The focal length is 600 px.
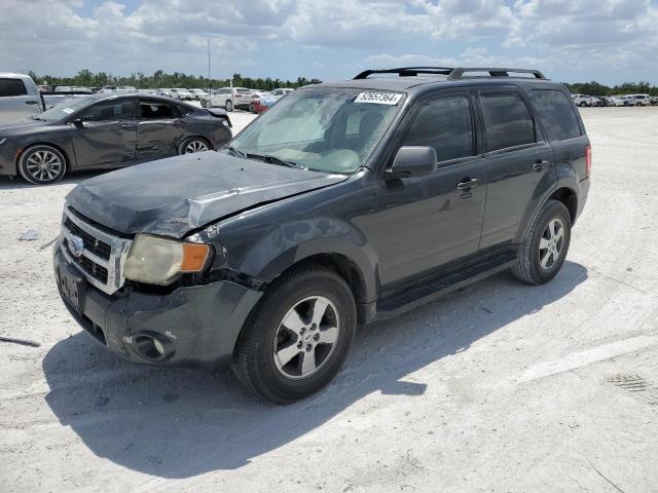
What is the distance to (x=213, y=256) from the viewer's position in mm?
3016

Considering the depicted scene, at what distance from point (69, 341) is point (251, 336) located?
178 centimetres

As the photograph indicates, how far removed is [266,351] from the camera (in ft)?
10.6

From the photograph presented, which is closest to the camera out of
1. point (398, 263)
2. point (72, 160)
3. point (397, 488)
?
point (397, 488)

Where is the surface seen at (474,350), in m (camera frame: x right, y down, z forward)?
(1.03, 0.74, 4.22)

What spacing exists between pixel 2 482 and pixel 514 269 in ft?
13.8

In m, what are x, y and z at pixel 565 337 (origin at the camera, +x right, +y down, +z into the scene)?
(1.77, 0.68, 4.45)

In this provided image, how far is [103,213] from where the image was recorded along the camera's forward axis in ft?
11.0

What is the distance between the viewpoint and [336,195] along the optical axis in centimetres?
354

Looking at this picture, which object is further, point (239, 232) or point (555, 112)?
point (555, 112)

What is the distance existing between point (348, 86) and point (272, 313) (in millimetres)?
2092

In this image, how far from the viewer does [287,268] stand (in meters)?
3.26

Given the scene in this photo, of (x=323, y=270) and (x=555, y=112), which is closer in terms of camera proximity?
(x=323, y=270)

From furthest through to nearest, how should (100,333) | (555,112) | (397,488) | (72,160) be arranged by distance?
(72,160) > (555,112) > (100,333) > (397,488)

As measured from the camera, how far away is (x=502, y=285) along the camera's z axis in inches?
217

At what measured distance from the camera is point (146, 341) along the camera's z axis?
3039 mm

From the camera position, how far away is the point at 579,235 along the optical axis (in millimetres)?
7246

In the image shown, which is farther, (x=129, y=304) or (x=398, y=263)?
(x=398, y=263)

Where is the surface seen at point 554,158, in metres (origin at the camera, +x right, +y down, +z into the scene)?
(1.99, -0.77, 5.25)

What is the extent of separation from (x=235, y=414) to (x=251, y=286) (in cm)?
84

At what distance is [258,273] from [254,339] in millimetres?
364

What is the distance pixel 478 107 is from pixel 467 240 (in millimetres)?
1035

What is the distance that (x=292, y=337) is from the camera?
11.1 ft
